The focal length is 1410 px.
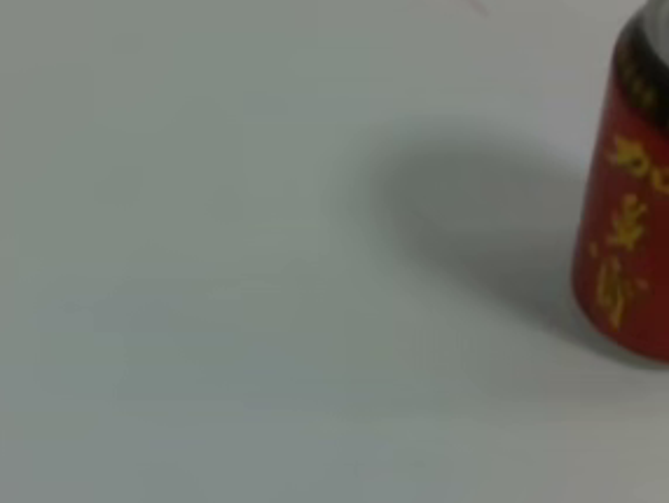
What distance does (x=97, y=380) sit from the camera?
1.367 feet

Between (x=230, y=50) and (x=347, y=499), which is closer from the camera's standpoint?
(x=347, y=499)

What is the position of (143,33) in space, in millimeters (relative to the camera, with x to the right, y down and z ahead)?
(-69, -79, 513)

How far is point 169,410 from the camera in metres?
0.410

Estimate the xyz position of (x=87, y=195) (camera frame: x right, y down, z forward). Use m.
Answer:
(-0.081, -0.019, 0.463)

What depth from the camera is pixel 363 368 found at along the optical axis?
420mm

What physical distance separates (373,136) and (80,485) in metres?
0.159

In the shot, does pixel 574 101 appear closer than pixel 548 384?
No

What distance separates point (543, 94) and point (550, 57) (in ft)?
0.062

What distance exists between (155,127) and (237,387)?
0.111 metres

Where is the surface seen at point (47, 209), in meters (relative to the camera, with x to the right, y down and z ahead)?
(-0.093, -0.014, 0.459)

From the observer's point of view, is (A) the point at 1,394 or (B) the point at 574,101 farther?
(B) the point at 574,101

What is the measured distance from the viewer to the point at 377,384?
41.6 cm

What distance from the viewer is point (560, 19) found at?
518mm

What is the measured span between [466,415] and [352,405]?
0.033 m

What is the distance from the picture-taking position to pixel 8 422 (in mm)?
407

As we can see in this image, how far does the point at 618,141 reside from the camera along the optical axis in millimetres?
375

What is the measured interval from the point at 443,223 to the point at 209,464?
0.375ft

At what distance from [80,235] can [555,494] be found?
170 millimetres

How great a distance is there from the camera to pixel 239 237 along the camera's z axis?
1.484ft

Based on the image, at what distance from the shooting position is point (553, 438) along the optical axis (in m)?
0.405
